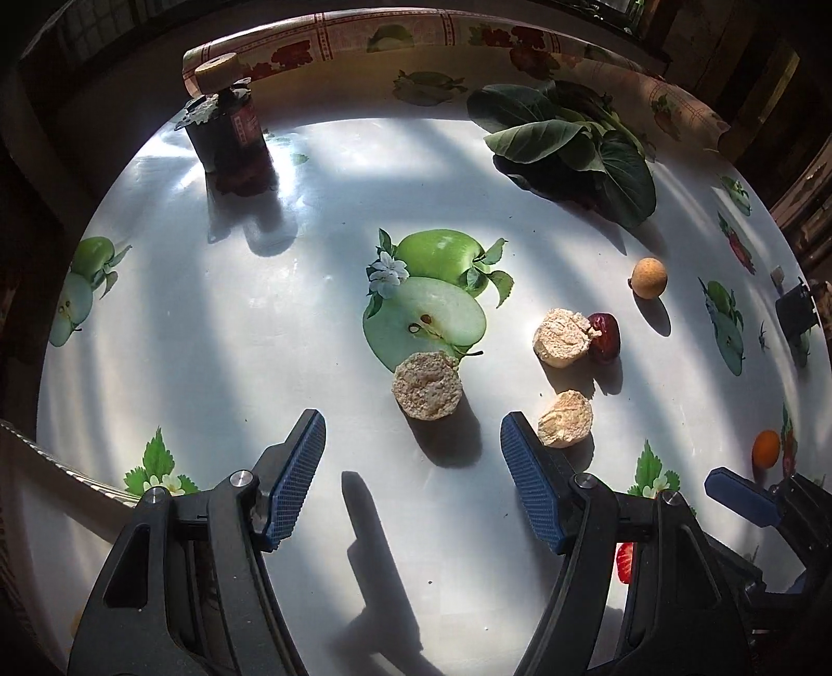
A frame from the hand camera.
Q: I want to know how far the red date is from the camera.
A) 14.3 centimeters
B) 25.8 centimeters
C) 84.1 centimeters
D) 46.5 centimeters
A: A)
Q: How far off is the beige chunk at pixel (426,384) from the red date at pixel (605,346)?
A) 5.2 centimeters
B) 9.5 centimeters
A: B)
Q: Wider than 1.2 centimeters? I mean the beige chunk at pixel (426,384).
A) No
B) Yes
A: B)
